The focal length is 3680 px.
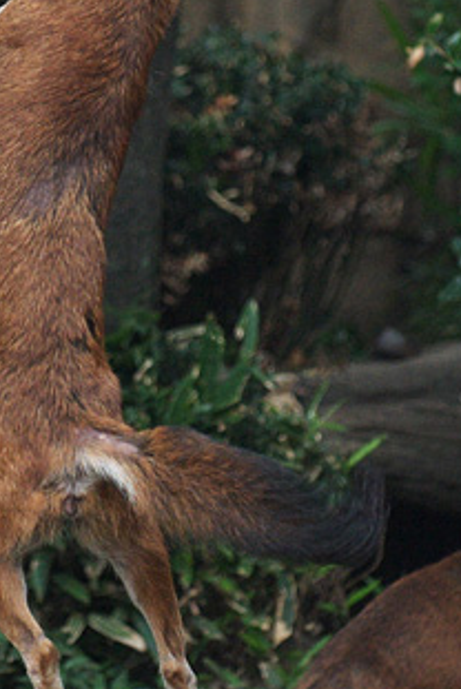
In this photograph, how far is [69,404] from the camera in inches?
240

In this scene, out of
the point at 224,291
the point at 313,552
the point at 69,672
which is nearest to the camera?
the point at 313,552

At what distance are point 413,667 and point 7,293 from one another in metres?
4.85

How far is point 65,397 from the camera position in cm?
609

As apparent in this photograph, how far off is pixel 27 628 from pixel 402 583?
5350mm

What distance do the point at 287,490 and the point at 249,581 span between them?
7.19 metres

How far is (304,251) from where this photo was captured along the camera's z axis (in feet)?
56.3

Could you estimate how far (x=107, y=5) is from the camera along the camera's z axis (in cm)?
629

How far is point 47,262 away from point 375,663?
190 inches

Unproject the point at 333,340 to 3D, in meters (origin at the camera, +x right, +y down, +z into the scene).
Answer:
(0.50, -0.02, 17.97)

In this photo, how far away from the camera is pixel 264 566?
13.3 meters

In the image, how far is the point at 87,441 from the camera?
6.06 m

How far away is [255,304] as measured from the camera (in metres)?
15.7

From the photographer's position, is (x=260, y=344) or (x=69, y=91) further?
(x=260, y=344)

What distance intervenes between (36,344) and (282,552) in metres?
0.54

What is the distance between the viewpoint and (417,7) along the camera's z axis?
20.6 meters

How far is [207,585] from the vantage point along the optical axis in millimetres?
13162

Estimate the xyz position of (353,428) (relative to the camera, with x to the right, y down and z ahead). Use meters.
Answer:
(0.48, 0.33, 14.41)

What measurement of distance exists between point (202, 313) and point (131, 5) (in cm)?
1035

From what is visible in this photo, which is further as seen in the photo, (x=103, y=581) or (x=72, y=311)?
(x=103, y=581)

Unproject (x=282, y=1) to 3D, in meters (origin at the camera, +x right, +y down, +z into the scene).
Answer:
(0.29, -1.94, 20.84)

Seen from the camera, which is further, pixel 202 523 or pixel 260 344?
pixel 260 344

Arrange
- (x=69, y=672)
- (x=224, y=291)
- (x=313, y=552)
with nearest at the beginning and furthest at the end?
1. (x=313, y=552)
2. (x=69, y=672)
3. (x=224, y=291)
